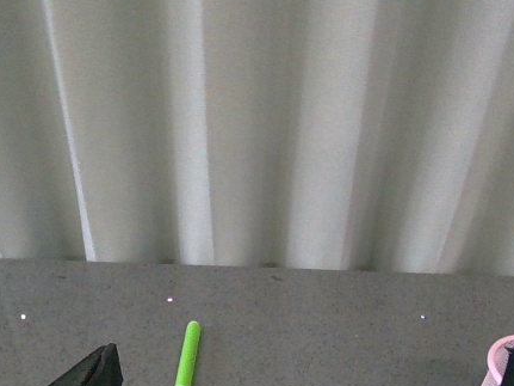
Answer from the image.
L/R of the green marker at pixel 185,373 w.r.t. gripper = left
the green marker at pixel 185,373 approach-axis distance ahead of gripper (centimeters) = 27.7
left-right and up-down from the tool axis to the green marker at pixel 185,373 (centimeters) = 8.5 left and 25.9 down
